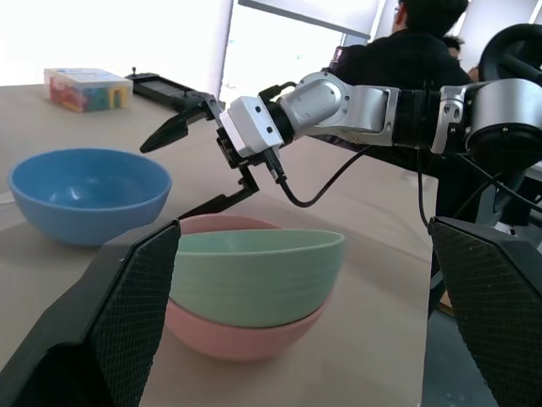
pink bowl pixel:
(x=237, y=336)
